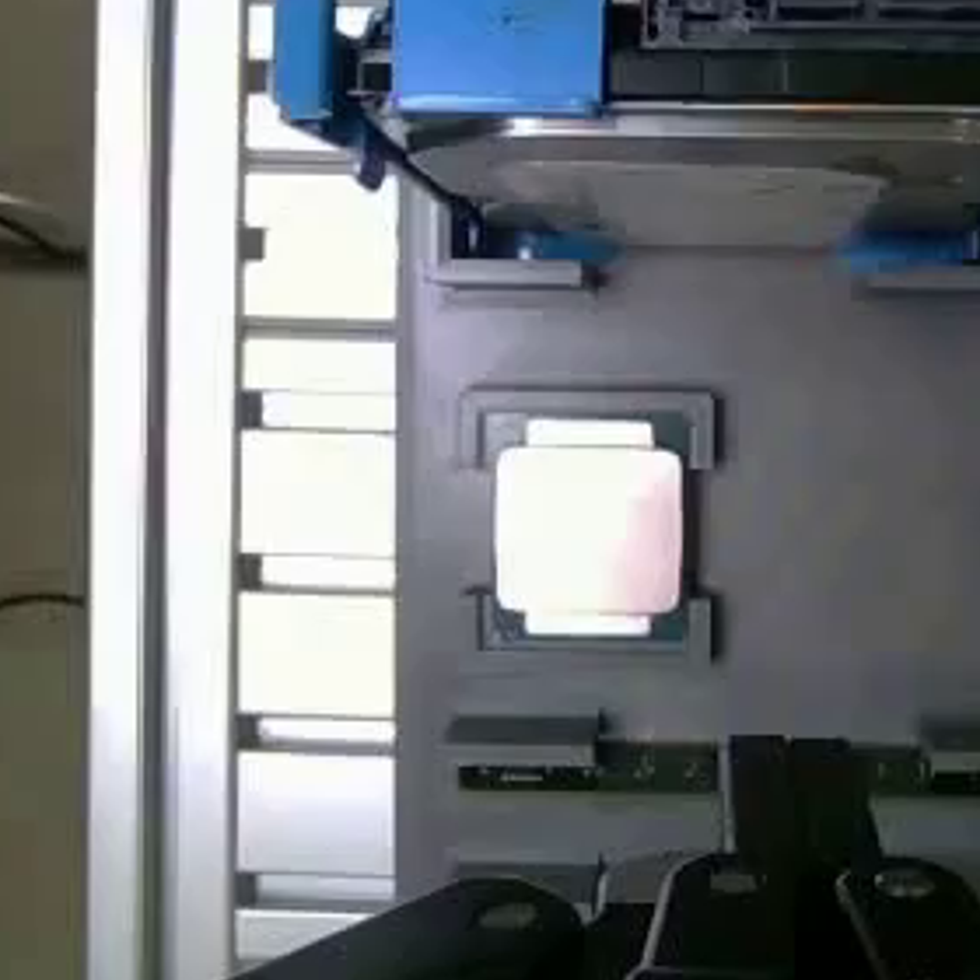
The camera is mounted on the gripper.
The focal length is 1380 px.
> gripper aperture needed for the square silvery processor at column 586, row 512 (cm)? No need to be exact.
~4 cm
